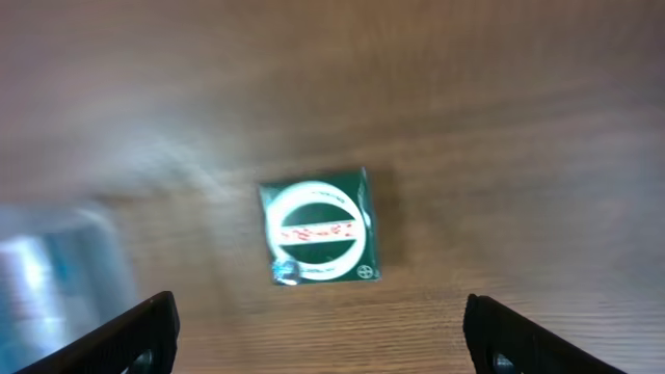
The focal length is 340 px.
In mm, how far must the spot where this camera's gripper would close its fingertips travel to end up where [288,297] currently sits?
142

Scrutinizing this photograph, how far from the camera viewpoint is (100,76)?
239 millimetres

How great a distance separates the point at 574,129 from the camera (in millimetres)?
190

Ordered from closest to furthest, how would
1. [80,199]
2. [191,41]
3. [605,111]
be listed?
[605,111], [191,41], [80,199]

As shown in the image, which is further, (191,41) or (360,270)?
(191,41)

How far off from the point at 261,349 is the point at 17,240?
213 mm

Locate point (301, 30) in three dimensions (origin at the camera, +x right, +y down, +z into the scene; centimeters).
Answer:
(-1.7, -9.8, 21.2)

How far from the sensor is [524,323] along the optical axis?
0.072m

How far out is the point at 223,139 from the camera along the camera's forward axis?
0.744 feet

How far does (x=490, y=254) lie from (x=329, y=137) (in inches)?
4.79

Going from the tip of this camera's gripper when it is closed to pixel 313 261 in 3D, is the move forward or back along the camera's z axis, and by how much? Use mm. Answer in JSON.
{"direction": "forward", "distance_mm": 100}

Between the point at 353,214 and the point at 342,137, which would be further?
the point at 342,137

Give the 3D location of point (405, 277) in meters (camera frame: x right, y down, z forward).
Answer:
(0.048, 0.058, 0.213)

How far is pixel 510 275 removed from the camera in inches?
7.97

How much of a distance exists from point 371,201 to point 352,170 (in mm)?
22

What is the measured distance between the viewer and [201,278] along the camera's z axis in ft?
0.781

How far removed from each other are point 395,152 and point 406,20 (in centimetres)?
7.9

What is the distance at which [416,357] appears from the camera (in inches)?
8.51

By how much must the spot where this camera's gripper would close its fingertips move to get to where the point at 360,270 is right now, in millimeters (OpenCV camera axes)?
(18, 13, 96)

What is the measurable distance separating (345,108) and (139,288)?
7.80 inches

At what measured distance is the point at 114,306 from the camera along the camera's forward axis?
0.252 m

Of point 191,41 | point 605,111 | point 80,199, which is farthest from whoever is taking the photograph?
point 80,199

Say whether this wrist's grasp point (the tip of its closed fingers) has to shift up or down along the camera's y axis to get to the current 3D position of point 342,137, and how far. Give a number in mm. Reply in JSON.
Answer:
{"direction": "up", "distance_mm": 65}

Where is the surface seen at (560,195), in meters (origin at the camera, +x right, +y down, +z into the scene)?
(0.134, 0.006, 0.194)

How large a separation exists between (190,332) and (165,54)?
197 millimetres

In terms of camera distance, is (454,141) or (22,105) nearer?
(454,141)

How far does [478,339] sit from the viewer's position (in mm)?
87
